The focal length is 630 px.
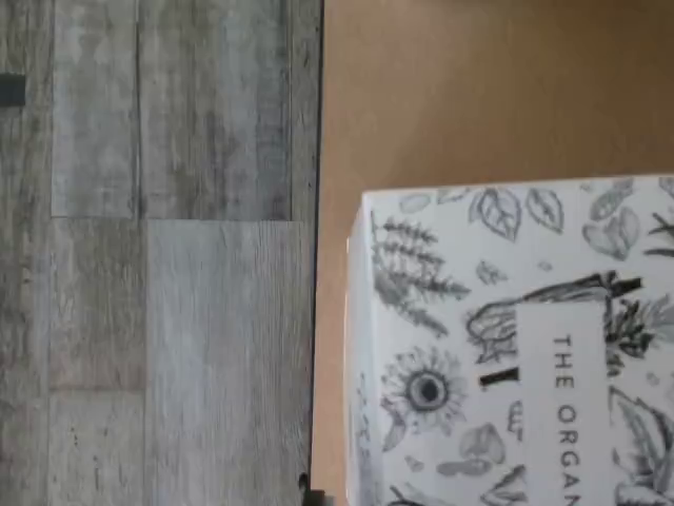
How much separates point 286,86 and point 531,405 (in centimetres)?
29.7

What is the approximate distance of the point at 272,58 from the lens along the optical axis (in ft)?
1.206

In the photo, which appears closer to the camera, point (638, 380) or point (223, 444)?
point (638, 380)

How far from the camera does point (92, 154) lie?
14.29 inches

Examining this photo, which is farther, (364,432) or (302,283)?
(302,283)

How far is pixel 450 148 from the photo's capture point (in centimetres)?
29.4

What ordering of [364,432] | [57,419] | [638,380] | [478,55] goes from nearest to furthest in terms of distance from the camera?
1. [638,380]
2. [364,432]
3. [478,55]
4. [57,419]

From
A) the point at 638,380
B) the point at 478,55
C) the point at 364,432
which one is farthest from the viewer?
the point at 478,55

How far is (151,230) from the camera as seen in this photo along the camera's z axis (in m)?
0.364

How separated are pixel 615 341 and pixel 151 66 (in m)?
0.326

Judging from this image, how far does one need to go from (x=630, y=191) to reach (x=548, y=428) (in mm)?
43

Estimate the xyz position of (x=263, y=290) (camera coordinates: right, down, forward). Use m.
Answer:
(-0.048, 0.015, 0.366)

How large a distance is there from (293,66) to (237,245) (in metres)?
0.108

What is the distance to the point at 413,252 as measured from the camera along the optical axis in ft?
0.363

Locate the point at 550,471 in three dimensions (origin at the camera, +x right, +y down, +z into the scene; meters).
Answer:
(0.034, 0.034, 0.106)

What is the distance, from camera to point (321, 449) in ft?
0.965

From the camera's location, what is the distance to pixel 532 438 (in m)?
0.107

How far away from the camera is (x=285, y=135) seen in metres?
0.368

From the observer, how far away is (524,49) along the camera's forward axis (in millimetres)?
294

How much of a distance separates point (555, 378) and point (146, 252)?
0.976ft

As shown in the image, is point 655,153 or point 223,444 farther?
point 223,444

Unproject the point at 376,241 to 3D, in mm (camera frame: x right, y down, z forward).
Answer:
(5, -4, 112)

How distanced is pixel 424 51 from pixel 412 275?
210 millimetres
